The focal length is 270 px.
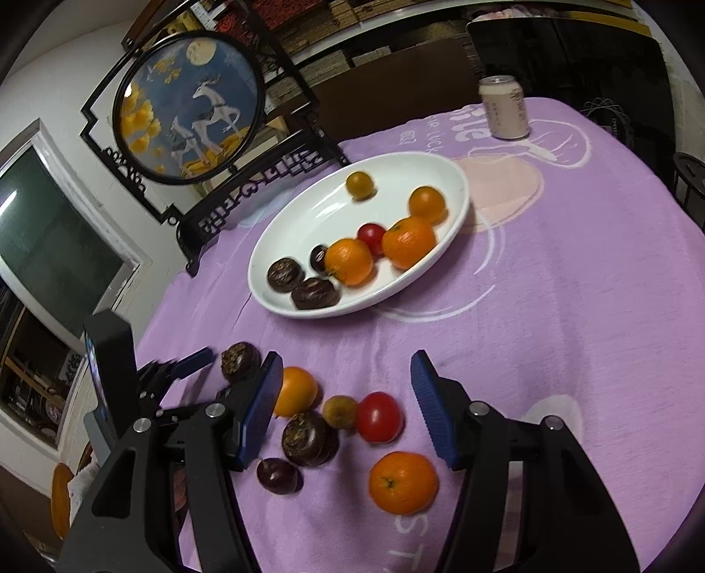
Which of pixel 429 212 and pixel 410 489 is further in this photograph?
pixel 429 212

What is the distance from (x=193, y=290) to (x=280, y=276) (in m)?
0.284

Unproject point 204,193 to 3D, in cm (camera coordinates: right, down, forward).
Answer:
(-84.5, -55.2, 135.2)

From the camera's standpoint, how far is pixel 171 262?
121.3 centimetres

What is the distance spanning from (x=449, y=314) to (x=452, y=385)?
4.18 inches

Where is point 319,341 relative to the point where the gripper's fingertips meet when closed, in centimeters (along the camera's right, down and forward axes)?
(-2.7, 1.0, 10.2)

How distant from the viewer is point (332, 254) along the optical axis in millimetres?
226

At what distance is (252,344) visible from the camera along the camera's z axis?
246 millimetres

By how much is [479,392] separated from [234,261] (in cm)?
40.8

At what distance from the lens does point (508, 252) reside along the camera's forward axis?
0.633ft

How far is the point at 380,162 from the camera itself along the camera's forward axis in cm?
33.9

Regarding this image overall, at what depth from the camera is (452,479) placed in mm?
118

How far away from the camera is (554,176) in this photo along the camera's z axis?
21.2 cm

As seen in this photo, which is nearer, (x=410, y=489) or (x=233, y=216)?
(x=410, y=489)

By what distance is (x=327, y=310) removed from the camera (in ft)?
0.654

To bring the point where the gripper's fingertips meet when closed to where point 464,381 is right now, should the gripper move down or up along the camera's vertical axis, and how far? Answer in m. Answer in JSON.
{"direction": "down", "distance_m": 0.023}

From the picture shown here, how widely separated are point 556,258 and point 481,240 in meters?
0.070

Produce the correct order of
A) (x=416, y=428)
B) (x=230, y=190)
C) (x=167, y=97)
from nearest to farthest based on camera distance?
(x=416, y=428) < (x=167, y=97) < (x=230, y=190)

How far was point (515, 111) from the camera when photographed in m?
0.257

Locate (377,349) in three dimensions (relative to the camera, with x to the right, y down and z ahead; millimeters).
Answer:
(21, 46, 198)

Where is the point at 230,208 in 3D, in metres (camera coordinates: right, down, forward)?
(-0.243, -0.162, 0.503)

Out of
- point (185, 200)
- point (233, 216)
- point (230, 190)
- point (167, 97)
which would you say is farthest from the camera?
point (185, 200)

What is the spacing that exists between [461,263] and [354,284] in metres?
0.094

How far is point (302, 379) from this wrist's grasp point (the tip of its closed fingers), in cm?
6.5

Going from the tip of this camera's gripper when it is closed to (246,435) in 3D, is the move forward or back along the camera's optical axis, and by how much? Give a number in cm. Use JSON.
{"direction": "back", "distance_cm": 5.9}

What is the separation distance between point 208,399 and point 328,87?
1155mm
